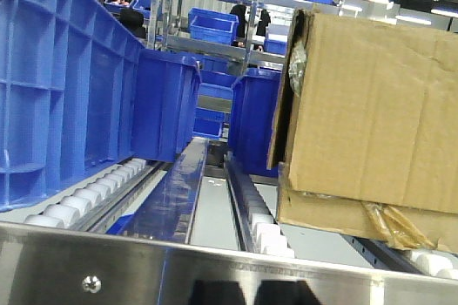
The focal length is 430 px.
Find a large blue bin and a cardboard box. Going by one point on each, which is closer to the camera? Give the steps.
Large blue bin: at (50, 97), depth ~ 31.9 cm
Cardboard box: at (398, 122), depth ~ 40.0 cm
Depths: 31.9 < 40.0
Answer: large blue bin
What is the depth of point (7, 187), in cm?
28.8
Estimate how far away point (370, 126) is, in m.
0.401
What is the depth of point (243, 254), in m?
0.236
